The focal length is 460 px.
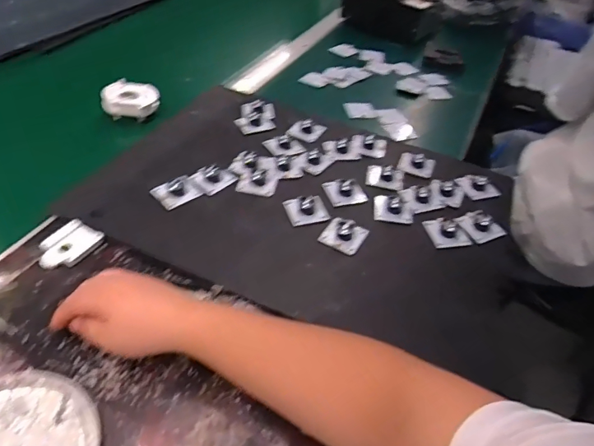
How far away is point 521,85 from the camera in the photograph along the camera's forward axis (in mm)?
1297

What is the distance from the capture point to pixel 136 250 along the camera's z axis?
1.601 ft

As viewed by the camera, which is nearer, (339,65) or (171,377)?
(171,377)

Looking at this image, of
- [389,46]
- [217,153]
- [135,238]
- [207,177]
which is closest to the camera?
[135,238]

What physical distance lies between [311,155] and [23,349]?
387 mm

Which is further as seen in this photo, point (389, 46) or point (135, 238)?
point (389, 46)

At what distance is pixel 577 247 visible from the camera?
785 millimetres

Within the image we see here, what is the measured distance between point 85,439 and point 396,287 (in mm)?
324

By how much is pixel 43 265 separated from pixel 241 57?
2.271ft

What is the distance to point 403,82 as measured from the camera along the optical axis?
84.2cm

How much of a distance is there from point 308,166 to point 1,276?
36.9cm

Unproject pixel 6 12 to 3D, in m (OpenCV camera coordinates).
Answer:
(-0.586, -0.423, 0.927)

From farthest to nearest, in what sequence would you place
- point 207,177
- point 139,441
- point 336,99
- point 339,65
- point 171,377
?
point 339,65 > point 336,99 > point 207,177 > point 171,377 > point 139,441

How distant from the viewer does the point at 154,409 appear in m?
0.373

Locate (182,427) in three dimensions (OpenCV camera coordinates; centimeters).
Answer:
(-9.1, 16.3, 36.7)

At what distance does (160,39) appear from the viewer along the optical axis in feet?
3.070

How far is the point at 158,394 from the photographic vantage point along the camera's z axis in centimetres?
38.2

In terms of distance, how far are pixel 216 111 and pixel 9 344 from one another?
1.422 feet

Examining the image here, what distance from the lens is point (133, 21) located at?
918 millimetres

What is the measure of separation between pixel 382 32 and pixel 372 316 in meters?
0.749

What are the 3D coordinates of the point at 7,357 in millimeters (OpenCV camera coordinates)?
(-247, 115, 393)

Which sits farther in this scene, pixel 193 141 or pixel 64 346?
pixel 193 141

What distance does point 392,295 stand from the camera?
497 millimetres
